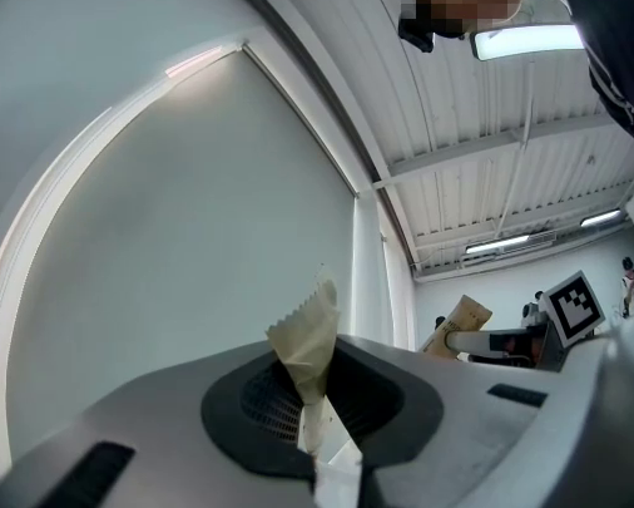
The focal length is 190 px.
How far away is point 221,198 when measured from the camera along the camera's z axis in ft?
1.83

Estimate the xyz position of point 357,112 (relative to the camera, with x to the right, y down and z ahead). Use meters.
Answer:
(0.314, -1.081, 1.217)

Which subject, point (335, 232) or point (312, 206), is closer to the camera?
point (312, 206)

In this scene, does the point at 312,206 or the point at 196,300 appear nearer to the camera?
the point at 196,300

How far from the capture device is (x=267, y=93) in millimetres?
865

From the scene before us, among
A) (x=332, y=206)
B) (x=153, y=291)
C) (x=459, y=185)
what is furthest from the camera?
(x=459, y=185)

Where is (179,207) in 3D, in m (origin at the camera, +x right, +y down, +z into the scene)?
(-0.368, -0.120, 0.435)

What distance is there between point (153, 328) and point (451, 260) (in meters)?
5.05

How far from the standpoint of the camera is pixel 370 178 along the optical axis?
1.84m

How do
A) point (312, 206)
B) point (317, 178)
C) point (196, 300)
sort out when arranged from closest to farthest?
point (196, 300) < point (312, 206) < point (317, 178)

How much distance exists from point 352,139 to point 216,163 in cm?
142.4

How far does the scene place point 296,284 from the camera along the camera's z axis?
0.83 m

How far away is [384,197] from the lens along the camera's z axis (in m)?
2.16

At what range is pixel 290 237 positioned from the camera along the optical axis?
846mm

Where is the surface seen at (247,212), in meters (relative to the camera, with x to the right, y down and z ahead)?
(-0.251, -0.147, 0.649)

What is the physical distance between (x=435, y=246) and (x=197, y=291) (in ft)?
13.11

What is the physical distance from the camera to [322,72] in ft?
3.13

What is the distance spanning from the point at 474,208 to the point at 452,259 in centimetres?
190.9

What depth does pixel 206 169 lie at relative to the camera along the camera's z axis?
1.693ft

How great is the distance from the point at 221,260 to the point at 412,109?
6.099 feet

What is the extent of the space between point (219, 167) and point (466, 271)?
4.75 m

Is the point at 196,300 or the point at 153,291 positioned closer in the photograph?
the point at 153,291

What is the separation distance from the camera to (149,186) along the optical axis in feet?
1.19
